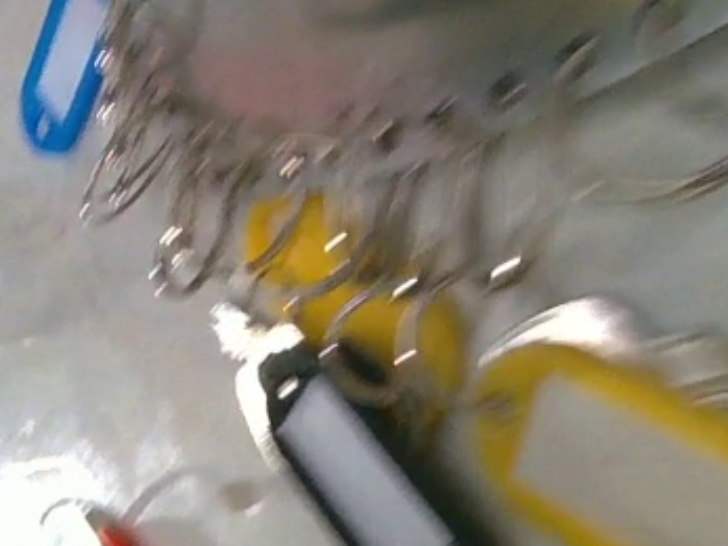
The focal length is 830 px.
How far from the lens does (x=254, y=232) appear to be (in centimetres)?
13.8

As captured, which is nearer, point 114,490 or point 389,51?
point 389,51

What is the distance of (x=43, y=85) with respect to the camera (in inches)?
7.38

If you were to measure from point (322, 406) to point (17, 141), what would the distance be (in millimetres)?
135

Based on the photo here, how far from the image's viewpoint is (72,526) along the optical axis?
0.197m

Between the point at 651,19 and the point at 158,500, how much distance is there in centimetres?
12.8

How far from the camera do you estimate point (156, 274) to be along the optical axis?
16.3 centimetres

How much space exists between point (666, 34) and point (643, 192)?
0.016 m

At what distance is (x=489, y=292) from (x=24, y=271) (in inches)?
5.89

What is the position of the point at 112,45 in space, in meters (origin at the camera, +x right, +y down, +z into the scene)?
(-0.053, -0.048, 0.170)

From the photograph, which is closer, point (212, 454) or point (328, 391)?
point (328, 391)

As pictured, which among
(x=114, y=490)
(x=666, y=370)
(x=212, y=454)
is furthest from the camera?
(x=114, y=490)

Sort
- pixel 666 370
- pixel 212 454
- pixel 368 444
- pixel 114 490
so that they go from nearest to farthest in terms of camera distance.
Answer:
1. pixel 666 370
2. pixel 368 444
3. pixel 212 454
4. pixel 114 490

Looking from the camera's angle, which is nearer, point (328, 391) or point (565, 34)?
point (565, 34)

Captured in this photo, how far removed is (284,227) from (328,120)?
0.059 feet

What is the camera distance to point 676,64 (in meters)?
0.088

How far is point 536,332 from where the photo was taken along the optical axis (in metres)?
0.101

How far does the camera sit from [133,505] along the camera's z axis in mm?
174

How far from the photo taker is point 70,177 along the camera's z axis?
0.188 m

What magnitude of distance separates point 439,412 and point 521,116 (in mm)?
39

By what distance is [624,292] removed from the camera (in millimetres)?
93

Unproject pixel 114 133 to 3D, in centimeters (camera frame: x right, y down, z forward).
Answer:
(-5.3, -3.0, 17.2)

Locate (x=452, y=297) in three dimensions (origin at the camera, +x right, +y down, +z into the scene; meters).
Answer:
(0.011, 0.003, 0.109)
